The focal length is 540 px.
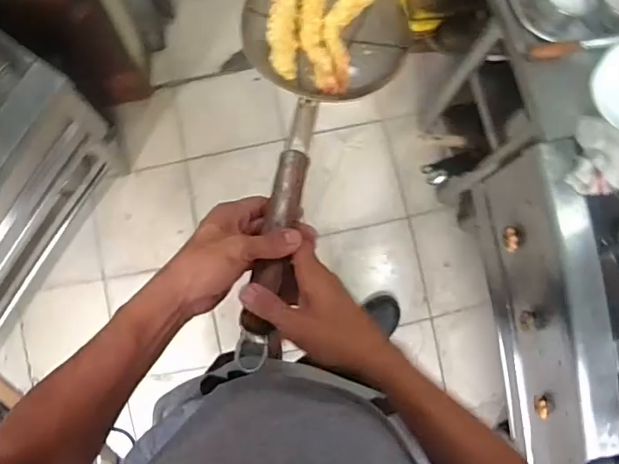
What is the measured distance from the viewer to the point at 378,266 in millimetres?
1505

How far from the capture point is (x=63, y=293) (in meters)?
1.486

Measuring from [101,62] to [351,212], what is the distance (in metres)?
0.796

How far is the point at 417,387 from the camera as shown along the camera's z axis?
0.440 metres

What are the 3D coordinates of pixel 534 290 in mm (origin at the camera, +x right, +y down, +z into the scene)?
(425, 117, 954)

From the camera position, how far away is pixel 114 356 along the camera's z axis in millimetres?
422

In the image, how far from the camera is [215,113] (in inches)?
62.70

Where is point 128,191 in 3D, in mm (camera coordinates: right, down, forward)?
(-528, -114, 1508)

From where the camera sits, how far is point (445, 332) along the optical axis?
4.958 ft

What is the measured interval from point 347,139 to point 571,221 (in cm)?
85.4

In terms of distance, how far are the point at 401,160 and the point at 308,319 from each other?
3.955 feet

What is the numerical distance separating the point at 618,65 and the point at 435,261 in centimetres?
84.6

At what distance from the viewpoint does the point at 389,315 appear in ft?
4.893

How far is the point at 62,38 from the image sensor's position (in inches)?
42.27

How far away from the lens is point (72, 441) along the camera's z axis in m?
0.387

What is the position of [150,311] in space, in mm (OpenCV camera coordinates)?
(-132, 68, 434)

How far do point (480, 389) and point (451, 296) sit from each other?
0.291m
